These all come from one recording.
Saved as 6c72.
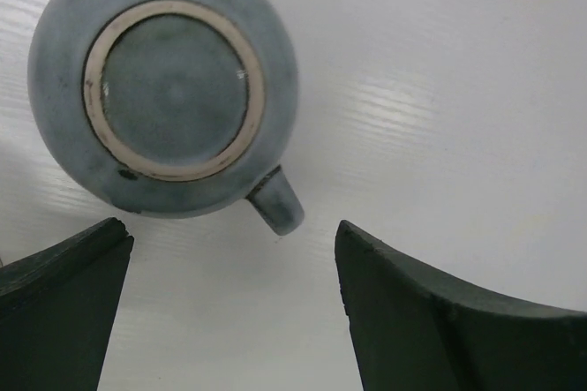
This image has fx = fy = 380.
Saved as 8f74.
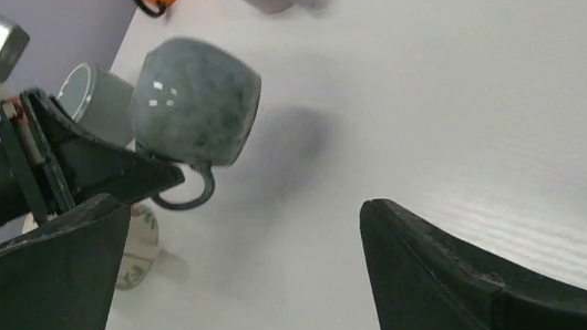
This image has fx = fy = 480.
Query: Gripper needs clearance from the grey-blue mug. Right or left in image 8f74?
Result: right
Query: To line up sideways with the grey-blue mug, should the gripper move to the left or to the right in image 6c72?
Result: left
